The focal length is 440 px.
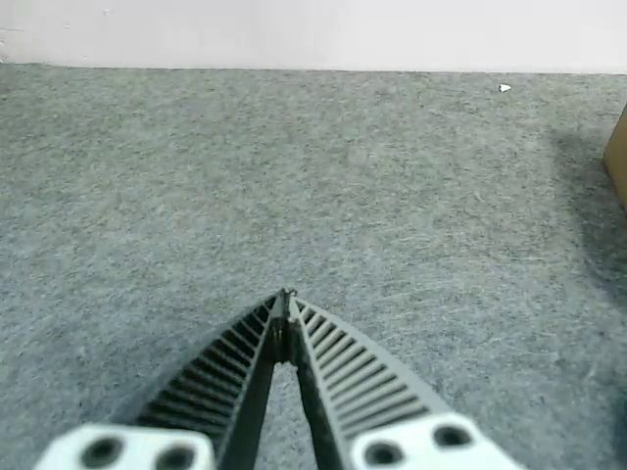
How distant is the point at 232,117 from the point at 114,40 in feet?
0.633

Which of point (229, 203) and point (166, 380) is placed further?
point (229, 203)

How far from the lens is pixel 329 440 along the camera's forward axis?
82 mm

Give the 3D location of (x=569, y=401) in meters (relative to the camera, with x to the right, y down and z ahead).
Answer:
(0.111, 0.072, 0.192)

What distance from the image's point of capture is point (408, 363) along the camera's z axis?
0.692 feet

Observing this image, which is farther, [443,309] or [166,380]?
[443,309]

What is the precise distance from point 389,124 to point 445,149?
54 millimetres

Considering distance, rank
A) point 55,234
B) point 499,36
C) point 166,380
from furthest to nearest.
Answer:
1. point 499,36
2. point 55,234
3. point 166,380

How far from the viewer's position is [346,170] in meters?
0.323

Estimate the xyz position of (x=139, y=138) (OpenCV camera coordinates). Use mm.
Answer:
(-148, -82, 377)

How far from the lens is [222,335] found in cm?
10.9

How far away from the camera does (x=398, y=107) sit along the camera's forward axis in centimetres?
38.1

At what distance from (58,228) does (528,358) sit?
0.971 feet

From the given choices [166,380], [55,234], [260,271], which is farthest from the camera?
[55,234]

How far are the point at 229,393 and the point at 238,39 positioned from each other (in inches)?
16.69

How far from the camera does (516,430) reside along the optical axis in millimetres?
186

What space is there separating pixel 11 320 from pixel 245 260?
13.3 cm

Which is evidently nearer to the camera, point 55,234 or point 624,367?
point 624,367

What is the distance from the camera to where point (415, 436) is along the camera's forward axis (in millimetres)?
74

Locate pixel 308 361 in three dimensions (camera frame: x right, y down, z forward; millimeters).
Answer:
(-1, 29, 103)

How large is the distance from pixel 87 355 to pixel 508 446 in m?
0.202

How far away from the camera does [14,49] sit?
1.653ft

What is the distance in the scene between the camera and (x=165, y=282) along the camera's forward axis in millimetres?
259
